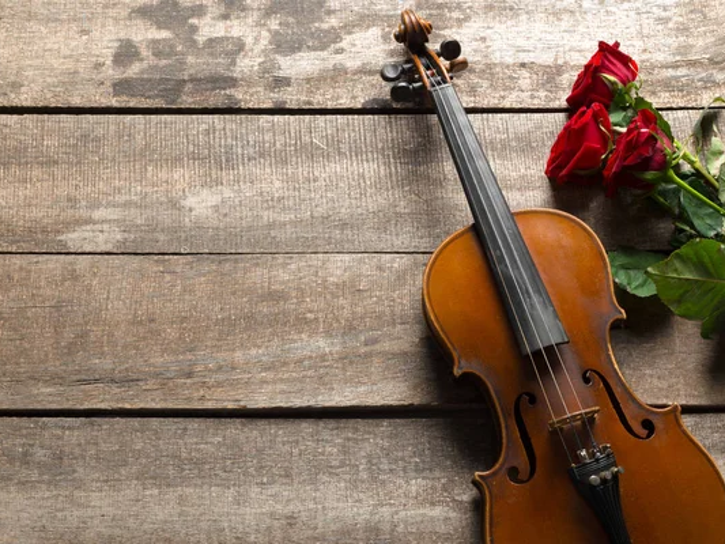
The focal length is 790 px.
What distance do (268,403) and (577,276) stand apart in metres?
0.44

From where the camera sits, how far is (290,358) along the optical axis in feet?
3.55

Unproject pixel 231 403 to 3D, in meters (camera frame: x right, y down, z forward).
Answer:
(-0.18, 0.18, 1.06)

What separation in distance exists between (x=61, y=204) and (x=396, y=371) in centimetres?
54

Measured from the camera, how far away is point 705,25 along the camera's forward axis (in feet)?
4.08

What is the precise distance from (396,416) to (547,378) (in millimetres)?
230

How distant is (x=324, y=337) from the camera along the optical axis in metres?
1.09

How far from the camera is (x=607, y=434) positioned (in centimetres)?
92

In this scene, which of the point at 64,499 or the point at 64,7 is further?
the point at 64,7

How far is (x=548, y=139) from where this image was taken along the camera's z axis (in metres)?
1.18

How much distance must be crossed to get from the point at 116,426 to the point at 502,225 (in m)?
0.58

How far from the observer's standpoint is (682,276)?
95cm

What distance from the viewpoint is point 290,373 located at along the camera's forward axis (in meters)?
1.08

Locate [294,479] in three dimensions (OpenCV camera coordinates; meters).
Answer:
(-0.09, 0.27, 1.04)

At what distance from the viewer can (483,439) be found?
1.06m

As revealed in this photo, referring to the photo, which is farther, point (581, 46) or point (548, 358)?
point (581, 46)

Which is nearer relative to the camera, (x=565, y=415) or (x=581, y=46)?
(x=565, y=415)

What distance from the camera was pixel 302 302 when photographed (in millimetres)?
1101

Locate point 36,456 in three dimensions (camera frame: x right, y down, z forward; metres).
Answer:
(-0.44, 0.25, 1.04)

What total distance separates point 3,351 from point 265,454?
1.28ft

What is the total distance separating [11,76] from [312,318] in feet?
1.95
